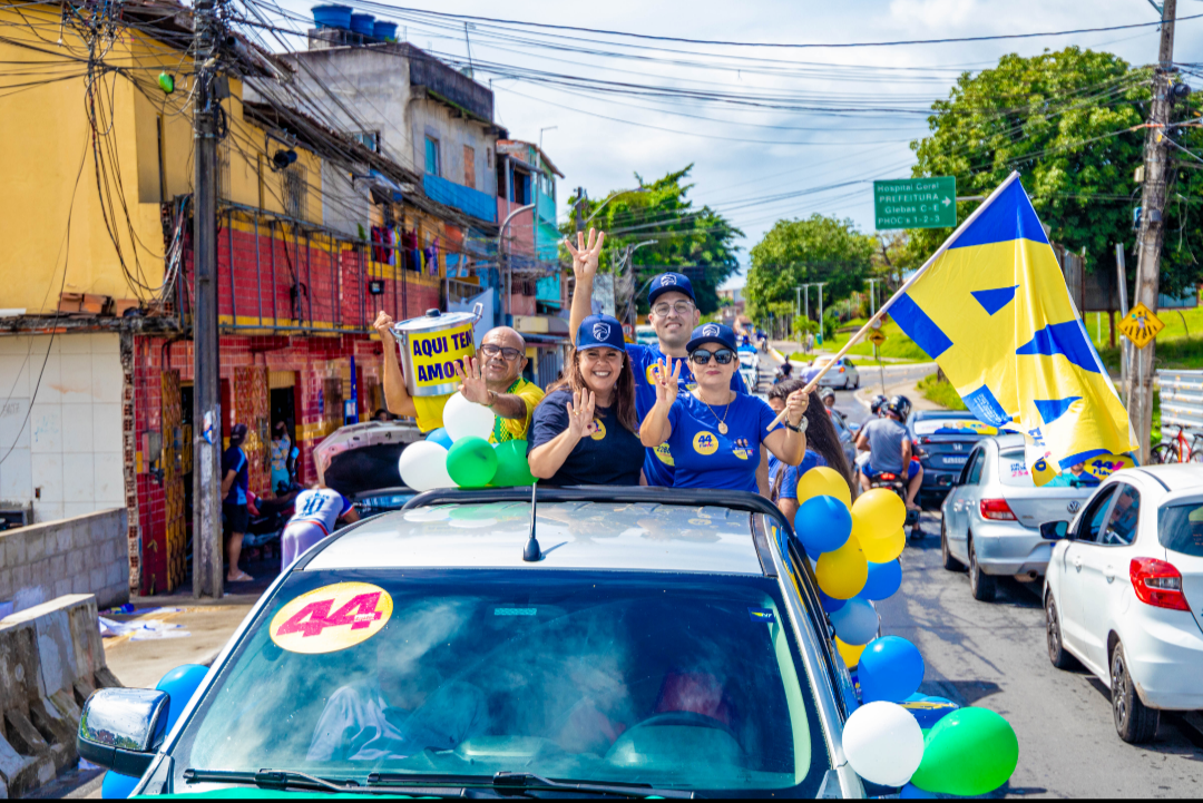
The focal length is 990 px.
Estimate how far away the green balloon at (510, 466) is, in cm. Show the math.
Endpoints: (513, 438), (513, 486)
True size ~ 21.0 cm
Size in the image = 486 - 438 = 48 px
Distance = focal length * true size / size in the image = 990 * 21.0 / 48 = 433.1 cm
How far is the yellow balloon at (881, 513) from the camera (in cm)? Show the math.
Endpoints: (849, 510), (906, 510)
True size ~ 25.7 cm
Size in the image = 906 - 849 = 57 px
Distance = focal length * true size / size in the image = 990 * 25.7 / 57 = 446.4 cm
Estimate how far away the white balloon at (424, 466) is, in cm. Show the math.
Endpoints: (401, 452), (457, 484)
True size ~ 29.0 cm
Size in the image = sqrt((457 - 401)**2 + (484 - 452)**2) = 64 px
Distance = focal length * true size / size in the image = 990 * 29.0 / 64 = 448.6 cm
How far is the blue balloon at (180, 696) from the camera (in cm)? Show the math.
Endpoints: (208, 666), (166, 733)
True size ~ 28.5 cm
Size in the image = sqrt((208 - 166)**2 + (733 - 666)**2) = 79 px
Distance = focal length * true size / size in the image = 990 * 28.5 / 79 = 357.2 cm
